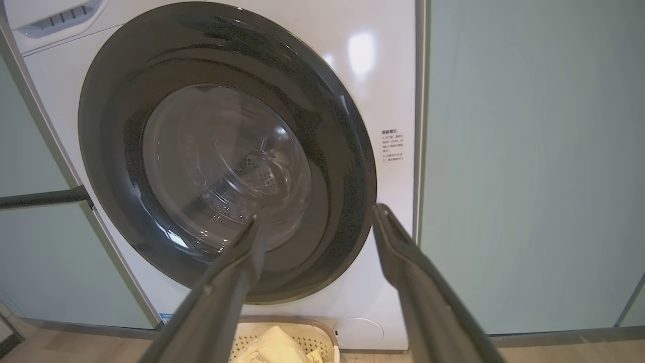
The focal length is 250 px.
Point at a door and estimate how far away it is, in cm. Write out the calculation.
Location: (116, 125)
Edges: (134, 18), (320, 289)
Size in pixels = sqrt((320 - 134)^2 + (289 - 18)^2) = 329 px
True size ≈ 47.6 cm
Depth = focal length * true size / size in pixels = 250 * 47.6 / 329 = 36.2 cm
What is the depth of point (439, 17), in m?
0.278
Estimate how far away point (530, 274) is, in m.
0.427
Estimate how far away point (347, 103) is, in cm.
29.6
